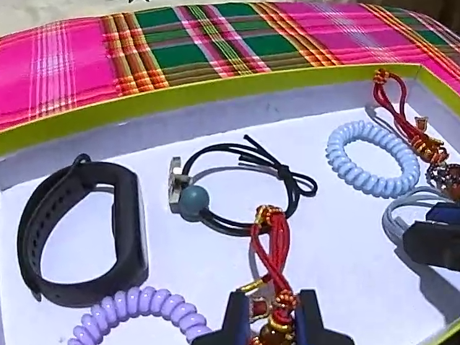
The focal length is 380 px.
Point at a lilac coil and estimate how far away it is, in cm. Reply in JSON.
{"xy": [132, 303], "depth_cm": 12.7}
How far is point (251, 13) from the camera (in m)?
0.33
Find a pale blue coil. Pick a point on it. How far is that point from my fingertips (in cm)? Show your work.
Where the fingertips would meet: pixel (269, 303), depth ≈ 13.1 cm
Pale blue coil: pixel (352, 132), depth ≈ 21.7 cm
Ahead = object depth - fingertip depth = 21.7 - 13.1 = 8.6 cm
Right of the fingertips ≈ 4.9 cm
Down from the fingertips ≈ -7.7 cm
Straight-line distance = √(ahead² + right² + down²) = √(8.6² + 4.9² + (-7.7)²) = 12.5 cm
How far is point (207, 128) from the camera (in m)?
0.20
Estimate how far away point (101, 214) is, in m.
0.16
